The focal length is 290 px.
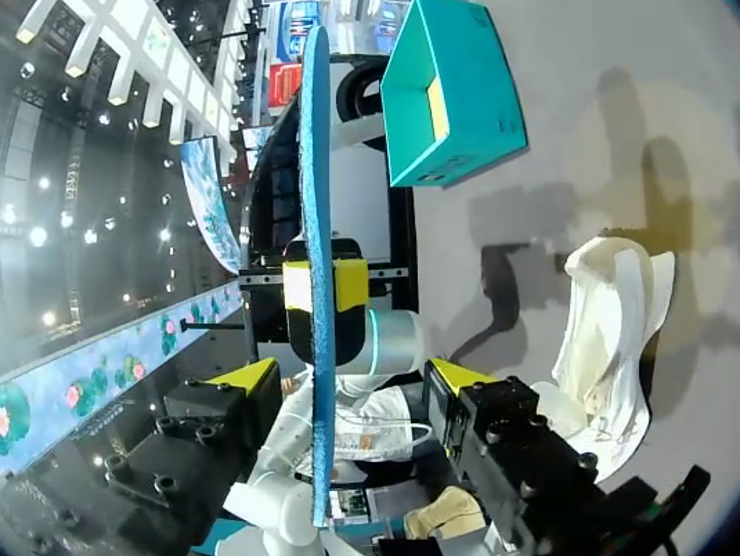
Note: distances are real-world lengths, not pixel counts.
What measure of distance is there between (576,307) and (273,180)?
2737mm

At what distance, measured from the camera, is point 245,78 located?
240.64 inches

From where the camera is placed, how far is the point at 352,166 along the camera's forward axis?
255.2 centimetres

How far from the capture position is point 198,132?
19.835ft

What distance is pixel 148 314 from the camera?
5.220m

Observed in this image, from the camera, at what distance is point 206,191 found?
612.2 cm

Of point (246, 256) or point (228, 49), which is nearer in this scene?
point (246, 256)

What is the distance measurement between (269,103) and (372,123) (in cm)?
712.7

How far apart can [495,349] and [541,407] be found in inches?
13.06

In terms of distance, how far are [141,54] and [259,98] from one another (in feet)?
11.367

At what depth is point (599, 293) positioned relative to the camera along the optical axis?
19.6cm

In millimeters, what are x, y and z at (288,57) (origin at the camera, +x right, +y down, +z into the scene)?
(-2020, -5618, 5732)

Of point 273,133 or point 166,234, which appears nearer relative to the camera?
point 273,133

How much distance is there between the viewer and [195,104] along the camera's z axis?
5.754 metres

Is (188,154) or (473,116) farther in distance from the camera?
(188,154)

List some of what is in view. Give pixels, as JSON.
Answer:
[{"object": "insole", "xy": [316, 215]}]

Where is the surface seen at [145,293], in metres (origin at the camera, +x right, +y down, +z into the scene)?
(-4.952, 0.452, 5.140)

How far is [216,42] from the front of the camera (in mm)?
5423
